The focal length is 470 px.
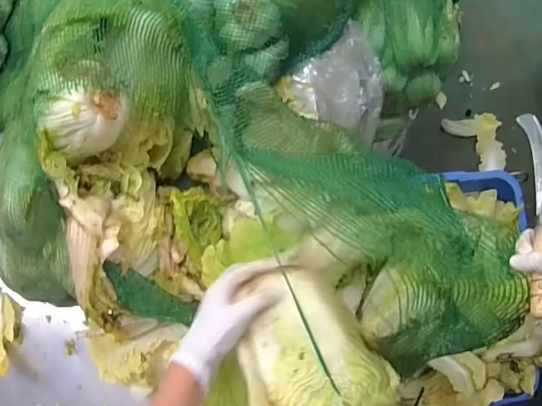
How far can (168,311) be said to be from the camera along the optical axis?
569mm

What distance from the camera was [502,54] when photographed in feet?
4.926

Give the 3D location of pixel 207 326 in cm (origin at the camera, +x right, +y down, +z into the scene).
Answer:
(-6.5, 12.6, 46.6)

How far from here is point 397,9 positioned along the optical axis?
34.23 inches

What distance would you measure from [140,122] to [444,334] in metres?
0.478

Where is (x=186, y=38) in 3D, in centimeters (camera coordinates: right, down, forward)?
(-10.7, -20.4, 55.7)

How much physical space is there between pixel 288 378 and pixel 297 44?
47.4 centimetres

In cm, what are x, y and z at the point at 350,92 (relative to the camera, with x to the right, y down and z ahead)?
(13.1, -18.2, 75.4)

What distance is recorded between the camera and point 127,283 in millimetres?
568

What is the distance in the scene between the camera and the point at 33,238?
0.590m

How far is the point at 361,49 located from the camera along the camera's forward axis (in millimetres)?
785

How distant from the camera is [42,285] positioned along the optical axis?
0.650 metres

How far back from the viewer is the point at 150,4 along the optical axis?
1.720ft

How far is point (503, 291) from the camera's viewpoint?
1.329 feet
